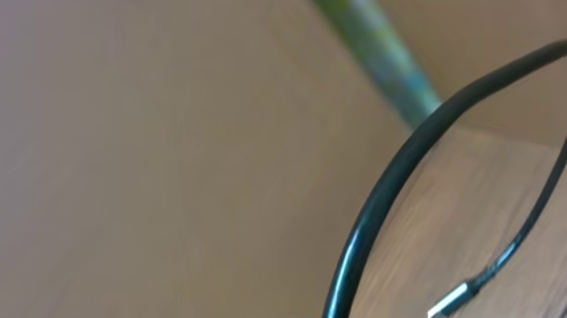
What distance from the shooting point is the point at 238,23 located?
474mm

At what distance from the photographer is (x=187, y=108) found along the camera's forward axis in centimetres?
46.2

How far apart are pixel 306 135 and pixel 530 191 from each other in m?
0.31

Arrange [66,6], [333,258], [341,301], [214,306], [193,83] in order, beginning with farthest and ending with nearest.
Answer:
[333,258]
[214,306]
[193,83]
[66,6]
[341,301]

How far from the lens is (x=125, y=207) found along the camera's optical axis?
1.468 feet

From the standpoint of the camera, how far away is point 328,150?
577mm

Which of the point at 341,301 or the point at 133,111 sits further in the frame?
the point at 133,111

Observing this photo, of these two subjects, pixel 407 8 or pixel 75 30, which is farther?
pixel 407 8

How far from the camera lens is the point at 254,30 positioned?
19.08 inches

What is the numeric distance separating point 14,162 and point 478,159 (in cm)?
57.3

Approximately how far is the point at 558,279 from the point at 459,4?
1.109 ft

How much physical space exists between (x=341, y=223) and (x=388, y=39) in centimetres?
26.5

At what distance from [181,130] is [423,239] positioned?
378 millimetres

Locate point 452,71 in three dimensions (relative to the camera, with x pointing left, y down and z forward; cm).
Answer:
(-23.1, -12.0, 57.8)

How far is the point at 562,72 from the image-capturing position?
0.45 m

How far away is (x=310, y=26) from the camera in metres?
0.52

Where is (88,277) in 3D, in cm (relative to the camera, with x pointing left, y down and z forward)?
(19.0, 11.7, 44.1)

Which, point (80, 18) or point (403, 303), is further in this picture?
point (403, 303)

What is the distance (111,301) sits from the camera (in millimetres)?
459

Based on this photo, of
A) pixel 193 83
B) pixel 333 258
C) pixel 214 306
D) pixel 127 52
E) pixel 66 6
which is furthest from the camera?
pixel 333 258

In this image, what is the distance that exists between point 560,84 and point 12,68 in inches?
21.17

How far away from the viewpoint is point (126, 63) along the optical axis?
423 millimetres

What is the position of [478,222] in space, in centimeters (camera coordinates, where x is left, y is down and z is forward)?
(-27.3, 8.9, 57.7)
